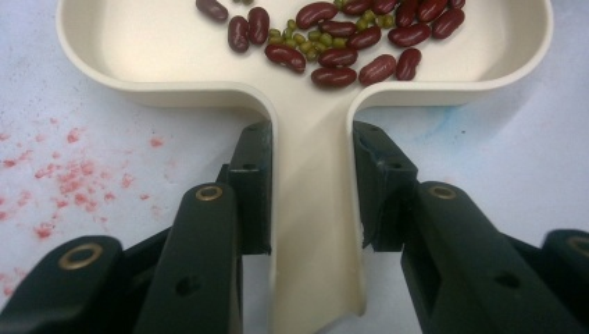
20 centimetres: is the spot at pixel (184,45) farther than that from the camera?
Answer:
no
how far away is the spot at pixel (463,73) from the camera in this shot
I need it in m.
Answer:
Estimated at 0.115 metres.
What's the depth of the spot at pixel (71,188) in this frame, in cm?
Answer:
About 11.2 centimetres from the camera.
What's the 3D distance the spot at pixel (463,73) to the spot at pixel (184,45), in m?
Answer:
About 0.108 metres.
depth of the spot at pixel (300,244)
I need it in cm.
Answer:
It's about 9.8 centimetres away.
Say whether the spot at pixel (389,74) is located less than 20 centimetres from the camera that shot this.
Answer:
yes
